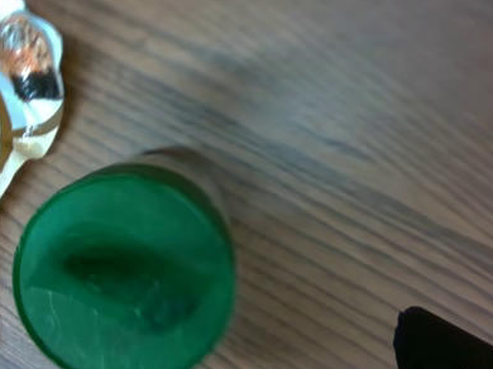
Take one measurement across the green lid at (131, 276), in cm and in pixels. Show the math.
Actual span: about 6.5 cm
Edges: (26, 329), (225, 229)
Span in pixels = sqrt((225 - 26)^2 + (329 - 229)^2) = 223 px
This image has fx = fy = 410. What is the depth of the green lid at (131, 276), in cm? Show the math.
Depth = focal length * actual span / span in pixels = 410 * 6.5 / 223 = 12.0 cm
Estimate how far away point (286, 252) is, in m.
0.200
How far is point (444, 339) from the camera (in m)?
0.076
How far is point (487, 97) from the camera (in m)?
0.188
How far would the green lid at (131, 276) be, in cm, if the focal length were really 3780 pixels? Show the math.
Depth = focal length * actual span / span in pixels = 3780 * 6.5 / 223 = 110.2 cm
